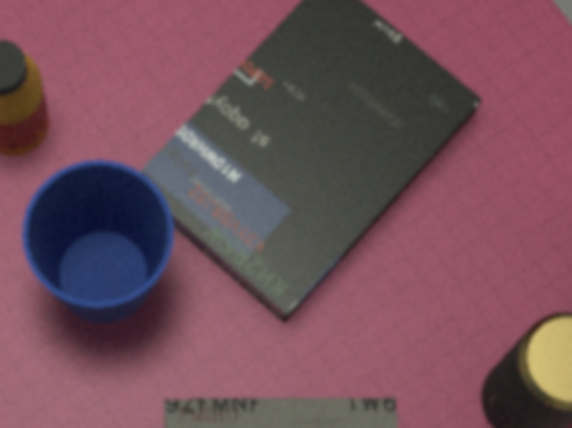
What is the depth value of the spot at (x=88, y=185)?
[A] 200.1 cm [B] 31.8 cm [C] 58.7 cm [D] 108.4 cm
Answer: [D]
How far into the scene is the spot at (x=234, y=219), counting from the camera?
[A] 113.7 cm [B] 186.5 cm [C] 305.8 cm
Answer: [A]
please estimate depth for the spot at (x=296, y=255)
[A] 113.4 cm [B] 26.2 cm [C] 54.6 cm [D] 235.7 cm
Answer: [A]
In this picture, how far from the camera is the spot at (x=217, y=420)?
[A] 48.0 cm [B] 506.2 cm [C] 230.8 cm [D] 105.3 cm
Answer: [D]
